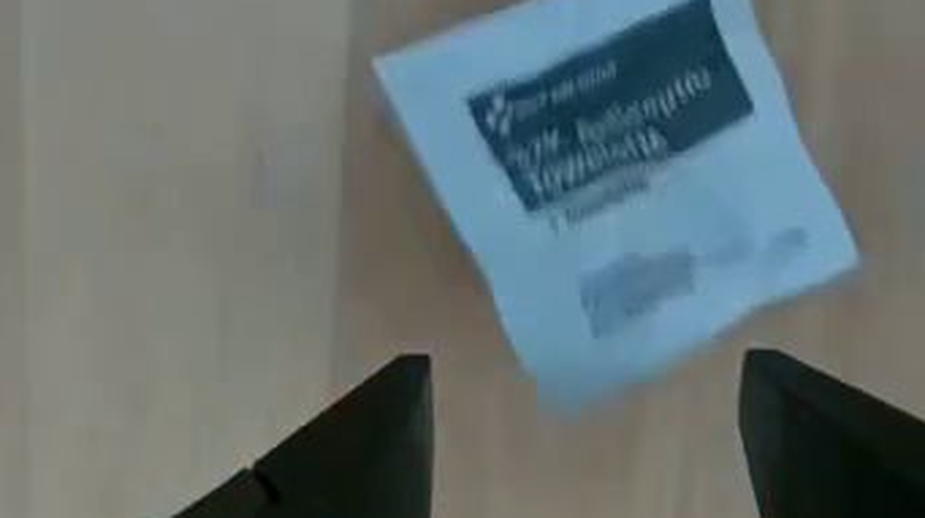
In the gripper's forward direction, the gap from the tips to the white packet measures 0.7 inches.
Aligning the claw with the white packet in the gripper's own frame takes 0.1 inches to the right and 1.2 inches up.
